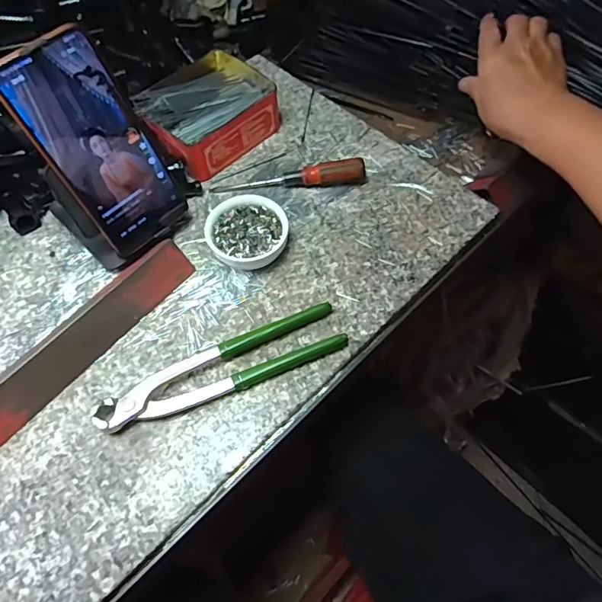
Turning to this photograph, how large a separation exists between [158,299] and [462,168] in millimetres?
352

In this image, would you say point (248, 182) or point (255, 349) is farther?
point (248, 182)

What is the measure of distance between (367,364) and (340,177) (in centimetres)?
20.3

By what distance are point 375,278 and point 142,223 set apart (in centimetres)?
21.2

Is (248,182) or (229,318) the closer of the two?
(229,318)

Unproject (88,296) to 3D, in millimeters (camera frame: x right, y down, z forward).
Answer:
(-189, -4, 430)

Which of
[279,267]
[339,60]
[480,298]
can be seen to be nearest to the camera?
[279,267]

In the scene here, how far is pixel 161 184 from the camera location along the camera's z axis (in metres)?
0.424

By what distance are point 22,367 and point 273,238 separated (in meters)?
0.229

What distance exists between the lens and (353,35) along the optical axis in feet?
1.893

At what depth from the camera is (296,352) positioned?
1.298ft

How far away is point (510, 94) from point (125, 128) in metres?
0.336

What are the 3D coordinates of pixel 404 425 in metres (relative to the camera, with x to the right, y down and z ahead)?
(0.114, 0.137, 0.532)

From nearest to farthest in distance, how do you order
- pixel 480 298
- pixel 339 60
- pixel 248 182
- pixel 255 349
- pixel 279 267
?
pixel 255 349
pixel 279 267
pixel 248 182
pixel 339 60
pixel 480 298

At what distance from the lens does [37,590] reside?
32.0 centimetres

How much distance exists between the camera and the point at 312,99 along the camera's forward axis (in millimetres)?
556

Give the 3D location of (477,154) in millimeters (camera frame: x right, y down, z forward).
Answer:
(197, -163, 538)

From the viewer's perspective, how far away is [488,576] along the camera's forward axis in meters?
0.483

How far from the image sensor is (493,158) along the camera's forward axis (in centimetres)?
52.9

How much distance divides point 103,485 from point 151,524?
0.047 meters

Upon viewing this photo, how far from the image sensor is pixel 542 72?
0.428 m

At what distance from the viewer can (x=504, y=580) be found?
478mm

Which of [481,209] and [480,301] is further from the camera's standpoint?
[480,301]
